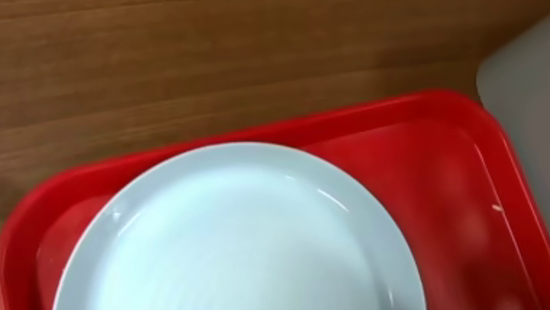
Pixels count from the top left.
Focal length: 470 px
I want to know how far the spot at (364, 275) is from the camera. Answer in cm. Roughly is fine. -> about 26 cm
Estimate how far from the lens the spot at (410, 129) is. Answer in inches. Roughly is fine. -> about 12 in
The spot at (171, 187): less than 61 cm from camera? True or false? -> true
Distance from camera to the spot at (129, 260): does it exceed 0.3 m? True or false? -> false
